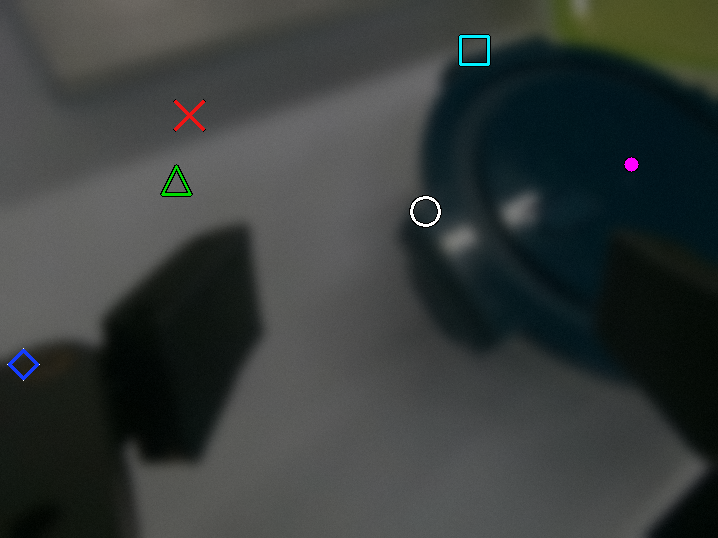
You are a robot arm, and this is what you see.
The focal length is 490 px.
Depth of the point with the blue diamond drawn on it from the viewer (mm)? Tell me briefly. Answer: 74 millimetres.
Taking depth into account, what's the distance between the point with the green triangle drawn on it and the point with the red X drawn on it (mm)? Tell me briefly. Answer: Around 40 millimetres.
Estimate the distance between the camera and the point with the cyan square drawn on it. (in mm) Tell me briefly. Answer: I'd estimate 296 millimetres.
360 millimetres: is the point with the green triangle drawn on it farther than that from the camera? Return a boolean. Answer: False
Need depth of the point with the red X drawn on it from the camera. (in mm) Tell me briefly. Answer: 243 millimetres from the camera.
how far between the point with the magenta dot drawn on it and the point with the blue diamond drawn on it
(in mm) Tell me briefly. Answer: Straight line: 184 millimetres.
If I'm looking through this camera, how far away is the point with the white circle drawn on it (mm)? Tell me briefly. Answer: 150 millimetres or so.
